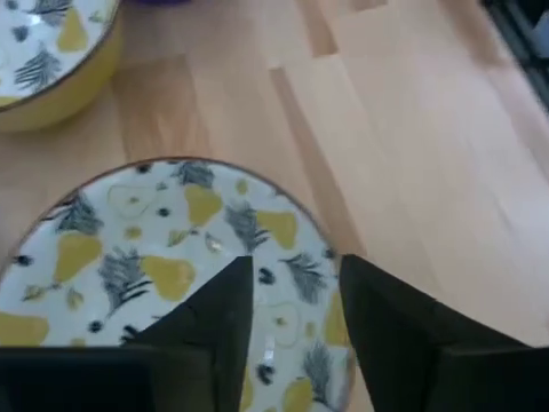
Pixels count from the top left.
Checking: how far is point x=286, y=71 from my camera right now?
~224 millimetres

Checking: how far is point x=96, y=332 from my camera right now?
~150 millimetres

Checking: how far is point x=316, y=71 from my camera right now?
~225 millimetres

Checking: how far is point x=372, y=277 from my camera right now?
~89 millimetres

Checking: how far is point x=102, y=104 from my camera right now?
~212 millimetres

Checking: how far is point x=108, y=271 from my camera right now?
~151 millimetres

